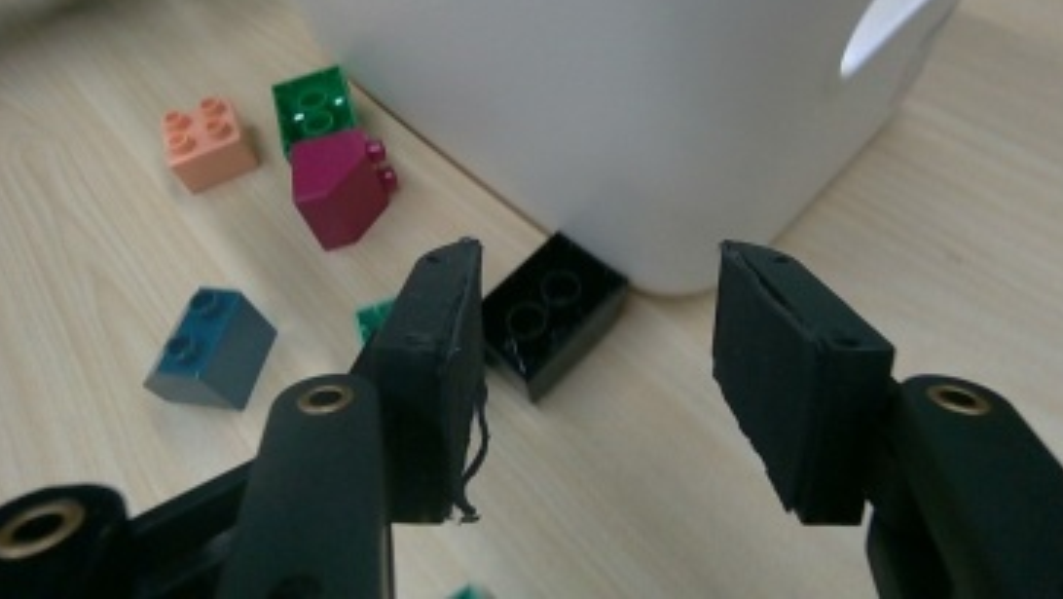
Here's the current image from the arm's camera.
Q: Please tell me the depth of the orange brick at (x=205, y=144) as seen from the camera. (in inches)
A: 10.6
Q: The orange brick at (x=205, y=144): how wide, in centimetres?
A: 3.4
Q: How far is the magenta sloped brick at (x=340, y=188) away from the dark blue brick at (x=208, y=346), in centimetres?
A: 7.0
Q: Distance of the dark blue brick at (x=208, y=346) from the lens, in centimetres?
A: 20.1
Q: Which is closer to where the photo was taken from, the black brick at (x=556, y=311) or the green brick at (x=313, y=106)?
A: black brick
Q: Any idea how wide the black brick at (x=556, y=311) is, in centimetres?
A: 4.6
